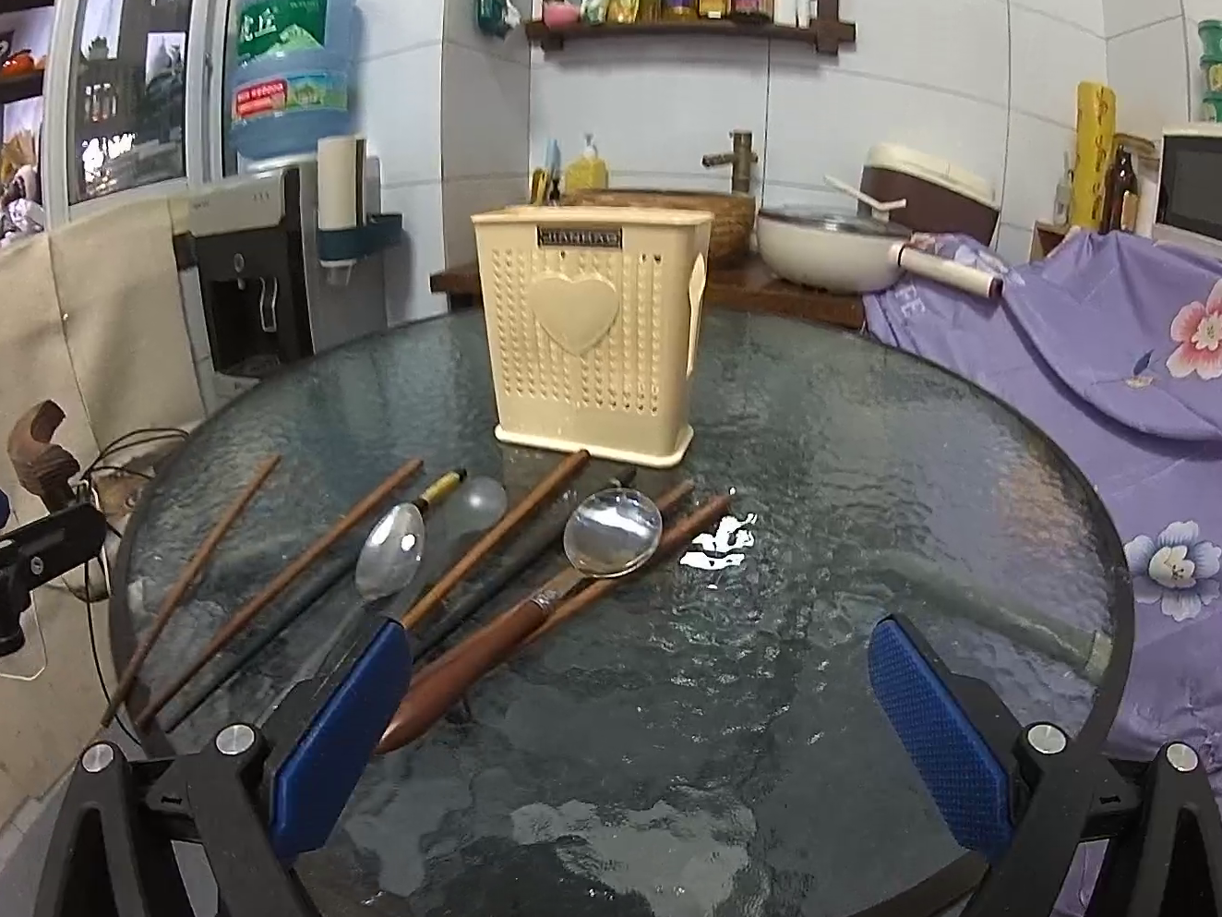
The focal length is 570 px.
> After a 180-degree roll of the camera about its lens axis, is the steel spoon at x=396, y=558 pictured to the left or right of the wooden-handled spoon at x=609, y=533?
right
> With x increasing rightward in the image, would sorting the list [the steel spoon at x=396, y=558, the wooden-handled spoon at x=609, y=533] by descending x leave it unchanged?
no
